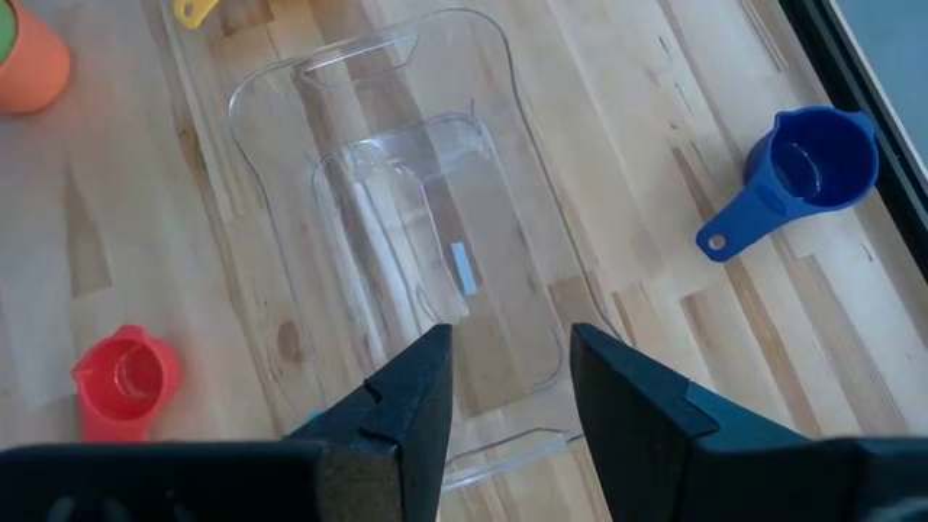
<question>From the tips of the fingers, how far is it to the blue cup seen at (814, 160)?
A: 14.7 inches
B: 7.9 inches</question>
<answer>A</answer>
